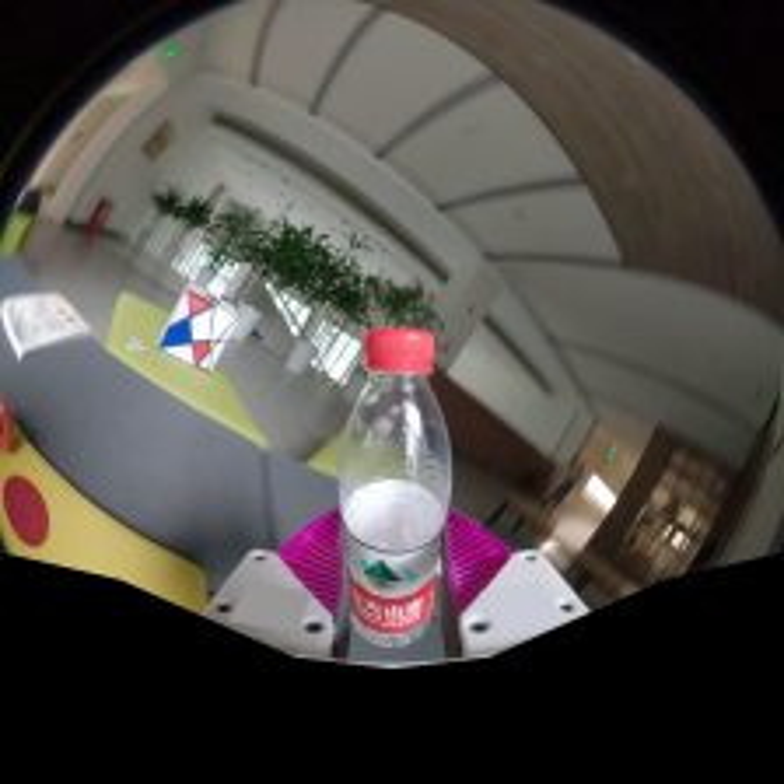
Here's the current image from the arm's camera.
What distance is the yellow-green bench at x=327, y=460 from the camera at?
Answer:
Around 36.8 inches.
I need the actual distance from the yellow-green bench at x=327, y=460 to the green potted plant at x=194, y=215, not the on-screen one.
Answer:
Around 240.2 inches.
